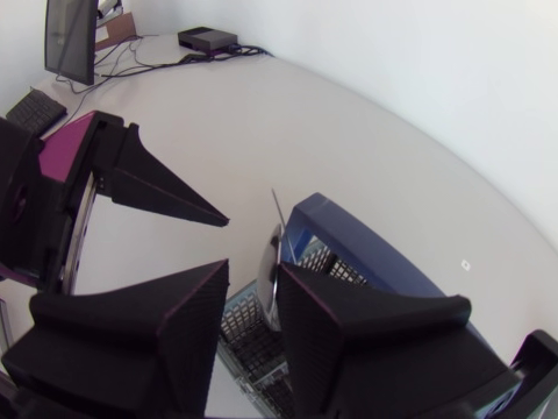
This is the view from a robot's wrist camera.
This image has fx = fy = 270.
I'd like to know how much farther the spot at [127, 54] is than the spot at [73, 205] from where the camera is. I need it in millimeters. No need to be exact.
713
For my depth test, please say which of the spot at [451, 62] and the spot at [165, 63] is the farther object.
spot at [165, 63]
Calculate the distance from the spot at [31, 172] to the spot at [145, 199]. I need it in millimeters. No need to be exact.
75
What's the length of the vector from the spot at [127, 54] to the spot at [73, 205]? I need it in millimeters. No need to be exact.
1083
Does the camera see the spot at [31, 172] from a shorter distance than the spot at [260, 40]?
Yes
